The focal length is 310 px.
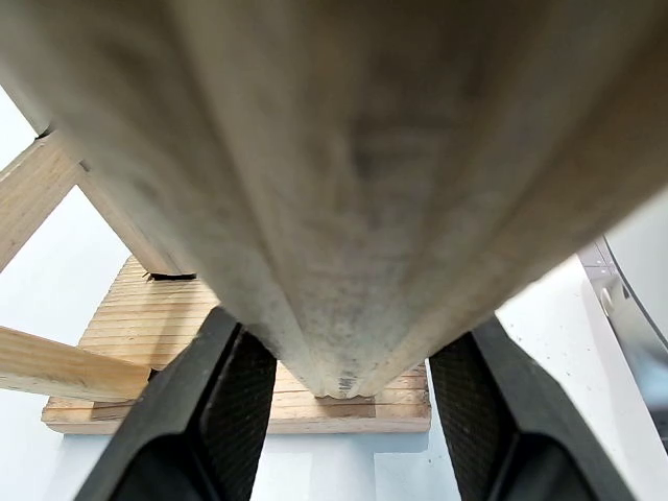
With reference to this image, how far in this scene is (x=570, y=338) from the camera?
23.0 cm

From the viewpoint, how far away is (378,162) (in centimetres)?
3.5

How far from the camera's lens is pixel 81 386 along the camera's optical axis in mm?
143

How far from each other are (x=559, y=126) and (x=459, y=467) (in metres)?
0.072

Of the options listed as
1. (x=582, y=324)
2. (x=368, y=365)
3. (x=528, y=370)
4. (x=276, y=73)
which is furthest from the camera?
(x=582, y=324)

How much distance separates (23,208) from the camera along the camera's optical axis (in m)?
0.135

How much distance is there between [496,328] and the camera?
6.9 centimetres

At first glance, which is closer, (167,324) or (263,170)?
(263,170)

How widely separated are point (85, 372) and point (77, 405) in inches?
2.04

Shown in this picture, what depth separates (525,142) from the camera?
33 mm

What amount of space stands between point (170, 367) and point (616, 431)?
25.2cm

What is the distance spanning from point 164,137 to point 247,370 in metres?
0.051

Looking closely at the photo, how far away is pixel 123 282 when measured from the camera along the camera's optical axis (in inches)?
8.86

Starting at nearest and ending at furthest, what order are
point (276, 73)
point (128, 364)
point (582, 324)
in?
point (276, 73), point (128, 364), point (582, 324)

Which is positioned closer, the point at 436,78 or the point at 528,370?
the point at 436,78

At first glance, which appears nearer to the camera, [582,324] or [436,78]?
[436,78]

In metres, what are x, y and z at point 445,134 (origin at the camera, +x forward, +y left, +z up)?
(0.032, -0.011, 0.014)

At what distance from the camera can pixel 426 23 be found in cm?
2.8

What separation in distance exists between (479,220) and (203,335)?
5.8 centimetres

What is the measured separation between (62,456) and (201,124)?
26.9 cm

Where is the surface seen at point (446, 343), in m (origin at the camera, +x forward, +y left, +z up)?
(0.073, -0.024, -0.017)

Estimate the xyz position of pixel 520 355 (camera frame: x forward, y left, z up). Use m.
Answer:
(0.063, -0.036, -0.017)

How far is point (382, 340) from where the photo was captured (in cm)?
6.7
